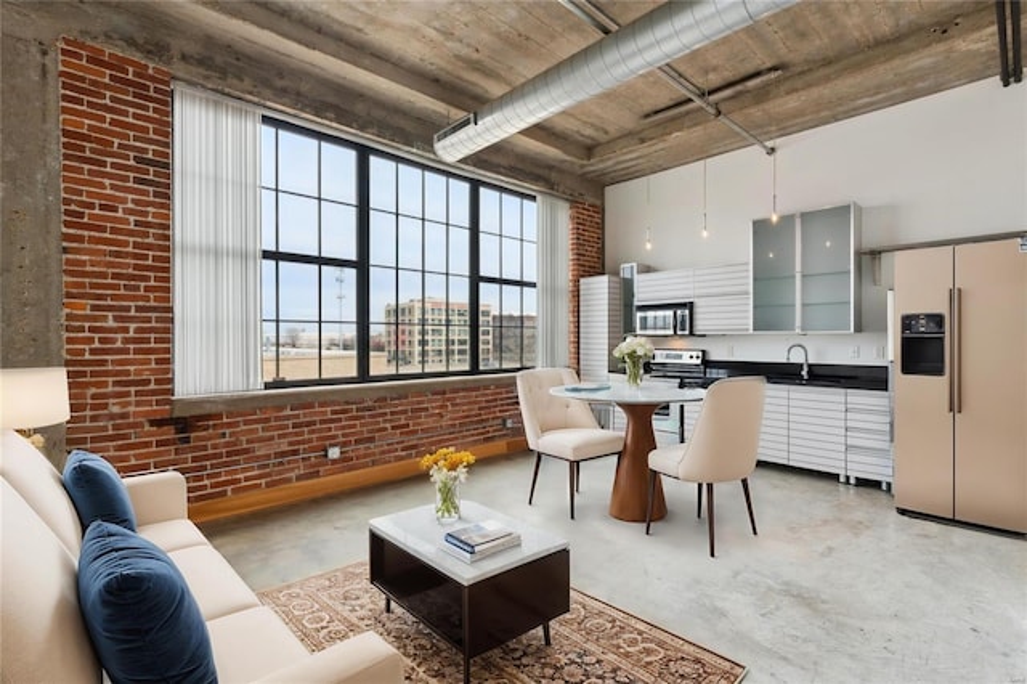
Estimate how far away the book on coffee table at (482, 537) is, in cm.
208.6
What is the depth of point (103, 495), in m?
1.905
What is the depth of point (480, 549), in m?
2.029
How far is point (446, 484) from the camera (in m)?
2.312
